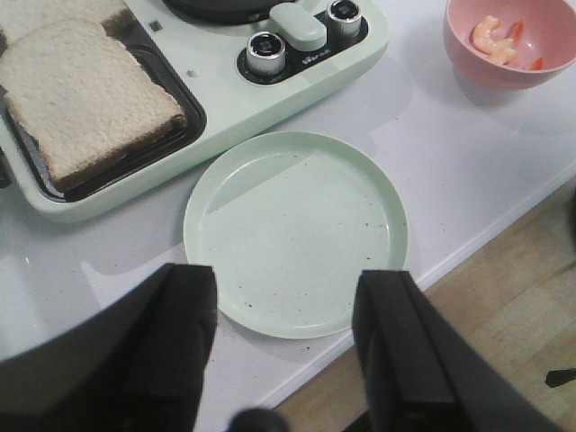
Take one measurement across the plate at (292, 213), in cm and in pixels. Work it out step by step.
Physical size ≈ 18.2 cm
Edge pixels: (222, 311), (361, 153)
Apparent size = √((361 - 222)² + (311 - 153)²) = 210 px
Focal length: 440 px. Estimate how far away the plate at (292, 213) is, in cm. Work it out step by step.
Depth = focal length · physical size / apparent size = 440 · 18.2 / 210 = 38.1 cm
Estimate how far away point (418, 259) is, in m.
0.374
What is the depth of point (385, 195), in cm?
38.8
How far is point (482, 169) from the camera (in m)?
0.418
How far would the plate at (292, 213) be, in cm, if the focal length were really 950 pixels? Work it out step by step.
Depth = focal length · physical size / apparent size = 950 · 18.2 / 210 = 82.3 cm
